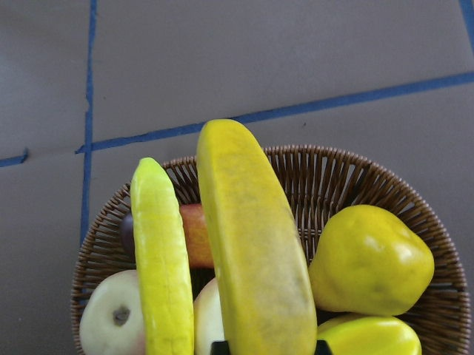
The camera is 31.7 centimeters above the work surface.
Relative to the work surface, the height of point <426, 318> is 2.7 centimeters.
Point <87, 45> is 0.0 centimeters above the work surface.
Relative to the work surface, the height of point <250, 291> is 18.4 centimeters.
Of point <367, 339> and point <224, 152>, point <367, 339> is lower.
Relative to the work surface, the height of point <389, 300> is 7.5 centimeters.
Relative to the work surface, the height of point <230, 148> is 16.8 centimeters.
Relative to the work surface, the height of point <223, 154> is 17.1 centimeters.
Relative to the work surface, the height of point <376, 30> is 0.0 centimeters.
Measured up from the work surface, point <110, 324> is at 8.4 centimeters.
